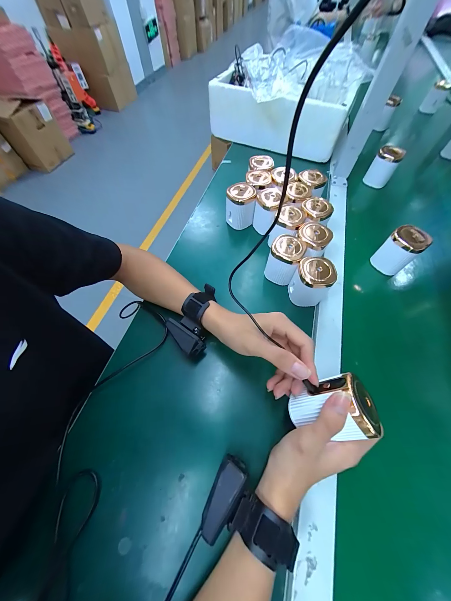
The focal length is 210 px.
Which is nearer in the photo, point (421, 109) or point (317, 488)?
point (317, 488)

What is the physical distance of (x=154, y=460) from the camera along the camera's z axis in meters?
0.287

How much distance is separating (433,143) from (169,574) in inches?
60.25

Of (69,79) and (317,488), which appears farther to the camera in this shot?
(69,79)

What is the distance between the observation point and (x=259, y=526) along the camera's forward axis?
0.194 metres

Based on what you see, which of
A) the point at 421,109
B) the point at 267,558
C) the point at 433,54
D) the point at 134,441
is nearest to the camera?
the point at 267,558

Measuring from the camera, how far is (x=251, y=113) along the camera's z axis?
2.027 feet

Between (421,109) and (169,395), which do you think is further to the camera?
(421,109)

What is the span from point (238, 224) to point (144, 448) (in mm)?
434

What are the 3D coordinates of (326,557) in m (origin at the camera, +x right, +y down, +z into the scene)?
(0.106, 0.271, 0.219)

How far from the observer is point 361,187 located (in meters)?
0.579

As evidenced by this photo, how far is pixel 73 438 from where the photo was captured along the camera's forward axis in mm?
277

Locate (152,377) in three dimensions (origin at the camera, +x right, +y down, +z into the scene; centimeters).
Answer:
(-11.7, 12.3, 33.1)

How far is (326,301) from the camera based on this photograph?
36.7cm

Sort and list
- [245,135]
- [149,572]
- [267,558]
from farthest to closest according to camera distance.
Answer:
[245,135] > [149,572] > [267,558]

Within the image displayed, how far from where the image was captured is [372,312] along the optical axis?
66.0 cm

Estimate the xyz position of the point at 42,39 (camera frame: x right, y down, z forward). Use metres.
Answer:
(-1.369, -1.946, 1.550)

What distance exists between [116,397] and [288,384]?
253mm

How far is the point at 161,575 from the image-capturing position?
0.216m

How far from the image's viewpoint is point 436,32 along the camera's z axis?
1499 millimetres

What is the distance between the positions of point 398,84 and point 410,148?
1530mm

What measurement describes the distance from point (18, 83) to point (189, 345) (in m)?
2.692

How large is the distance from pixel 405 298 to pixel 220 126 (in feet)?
2.574
